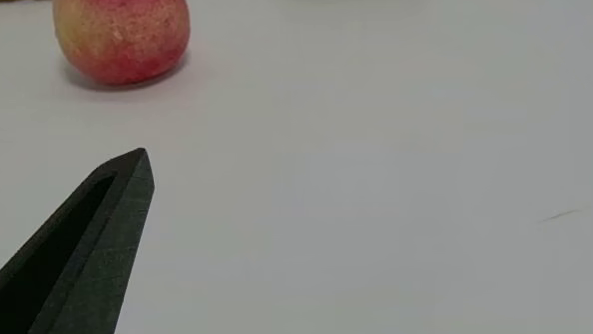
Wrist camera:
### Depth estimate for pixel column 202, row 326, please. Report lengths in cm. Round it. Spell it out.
twenty-four centimetres

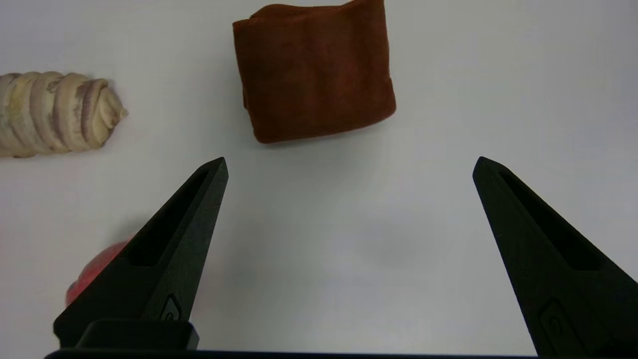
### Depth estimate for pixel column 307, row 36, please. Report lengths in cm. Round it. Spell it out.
twenty-four centimetres

